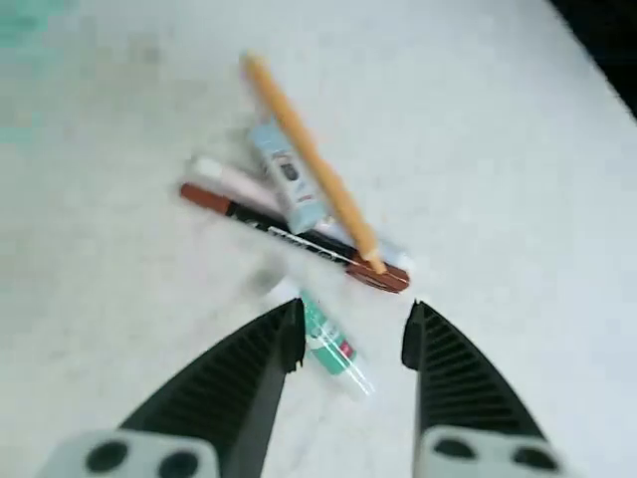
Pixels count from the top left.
estimated depth of the white pen at (230,179)	9 in.
closer to camera (the pale blue tube at (290,179) vs the spot at pixel (363,315))	The pale blue tube at (290,179).
the green-and-white tube at (333,349) observed depth	10 in.
viewer distance to the brown marker at (290,240)	10 in.
the spot at pixel (331,31) distance from viewpoint	11 in.
